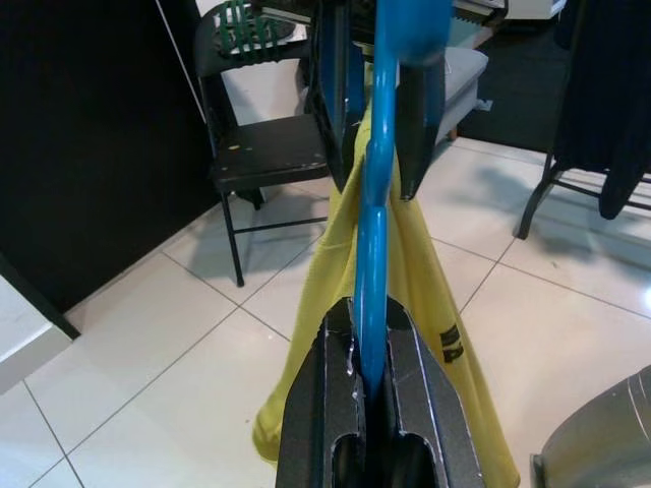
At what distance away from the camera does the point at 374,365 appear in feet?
0.247

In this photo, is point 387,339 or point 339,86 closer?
point 387,339

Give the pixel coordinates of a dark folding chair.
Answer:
(265, 153)

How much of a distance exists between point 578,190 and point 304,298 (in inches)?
47.42

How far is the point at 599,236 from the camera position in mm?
1091

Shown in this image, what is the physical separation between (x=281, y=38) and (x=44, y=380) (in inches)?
40.71

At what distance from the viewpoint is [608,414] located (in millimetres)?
398

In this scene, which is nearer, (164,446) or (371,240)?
(371,240)

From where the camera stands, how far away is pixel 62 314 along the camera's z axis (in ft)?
3.715

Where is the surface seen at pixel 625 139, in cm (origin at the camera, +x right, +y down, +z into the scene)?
(62.1, -21.2, 84.7)

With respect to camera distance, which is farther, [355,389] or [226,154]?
[226,154]

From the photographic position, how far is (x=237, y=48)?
40.17 inches

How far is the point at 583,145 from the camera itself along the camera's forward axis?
36.44 inches

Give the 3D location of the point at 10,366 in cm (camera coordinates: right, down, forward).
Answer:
(-77.4, 30.6, 99.5)

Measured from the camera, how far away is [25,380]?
1.017m

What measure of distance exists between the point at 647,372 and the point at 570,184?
86.6 cm

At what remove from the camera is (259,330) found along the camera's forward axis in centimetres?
103.1

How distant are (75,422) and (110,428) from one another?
0.091 metres
